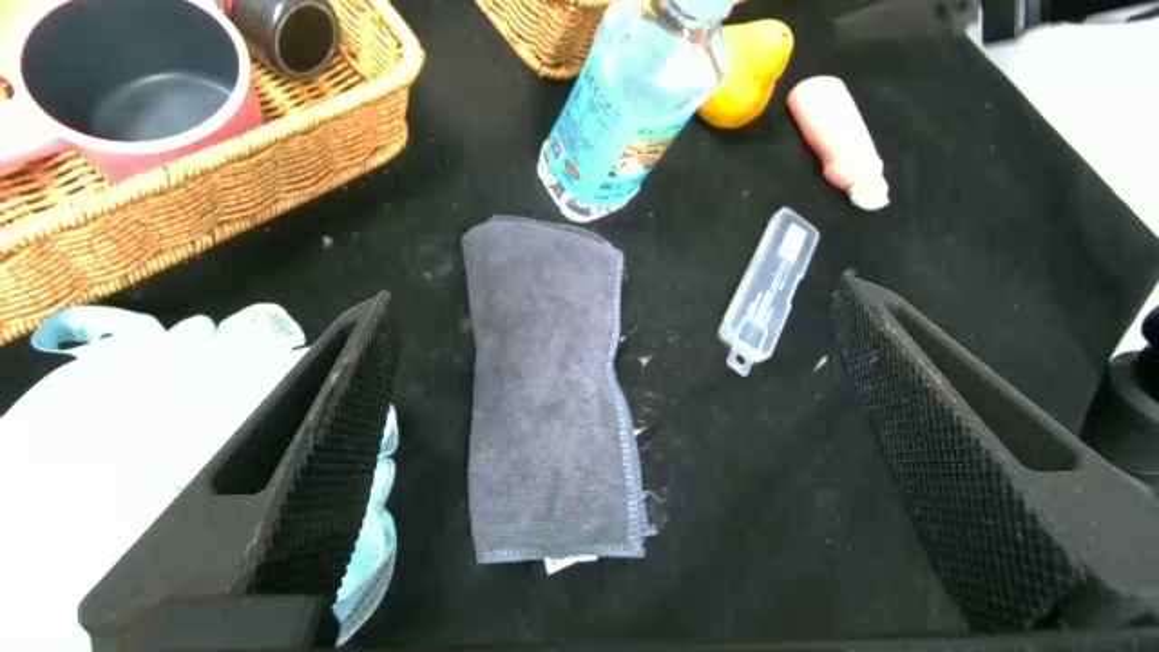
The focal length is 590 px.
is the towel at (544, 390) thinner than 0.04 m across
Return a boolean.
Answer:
False
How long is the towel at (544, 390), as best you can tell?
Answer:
17.5 cm.
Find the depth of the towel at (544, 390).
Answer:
29.8 cm.
